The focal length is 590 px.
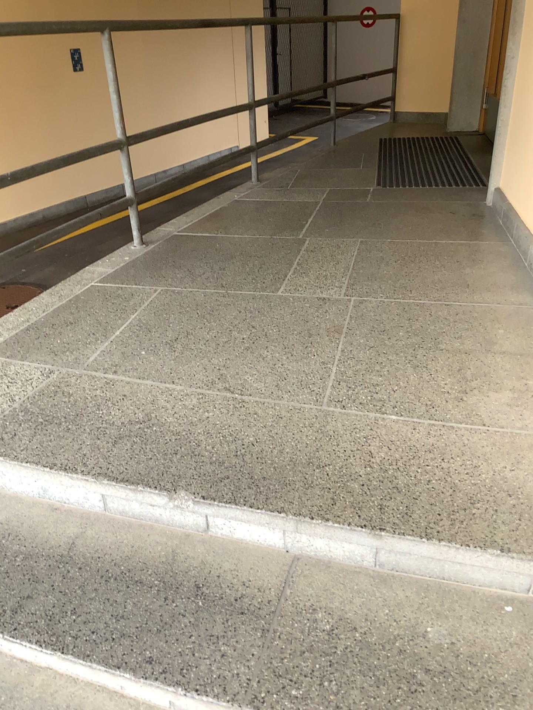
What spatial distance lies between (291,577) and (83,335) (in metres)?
1.13

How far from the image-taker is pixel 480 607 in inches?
46.0

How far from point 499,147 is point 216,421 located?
2.32 metres

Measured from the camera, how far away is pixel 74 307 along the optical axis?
2199 mm

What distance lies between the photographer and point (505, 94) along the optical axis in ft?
9.44

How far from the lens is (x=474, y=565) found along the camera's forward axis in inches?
46.1

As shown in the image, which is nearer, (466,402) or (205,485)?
(205,485)

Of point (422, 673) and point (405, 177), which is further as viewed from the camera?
point (405, 177)

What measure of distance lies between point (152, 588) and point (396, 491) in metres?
0.56

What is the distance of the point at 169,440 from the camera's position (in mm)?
1447

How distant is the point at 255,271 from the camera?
2.44m

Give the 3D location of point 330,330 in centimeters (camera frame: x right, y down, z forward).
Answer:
(22, -6, 194)

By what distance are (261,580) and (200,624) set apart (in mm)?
156

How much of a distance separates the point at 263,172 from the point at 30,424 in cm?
284

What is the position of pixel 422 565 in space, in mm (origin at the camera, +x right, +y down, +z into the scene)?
(325, 453, 1219)

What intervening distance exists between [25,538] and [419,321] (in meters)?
1.34

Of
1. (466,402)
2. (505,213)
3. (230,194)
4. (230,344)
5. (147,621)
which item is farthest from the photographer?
(230,194)

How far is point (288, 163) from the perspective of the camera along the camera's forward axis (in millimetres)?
4246

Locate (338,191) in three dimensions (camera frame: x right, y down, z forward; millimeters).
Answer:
(441, -938, 3535)

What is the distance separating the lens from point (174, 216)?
124 inches

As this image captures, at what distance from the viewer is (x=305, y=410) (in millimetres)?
1542

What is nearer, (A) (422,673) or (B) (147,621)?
(A) (422,673)

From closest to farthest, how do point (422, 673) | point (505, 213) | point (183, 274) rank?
1. point (422, 673)
2. point (183, 274)
3. point (505, 213)
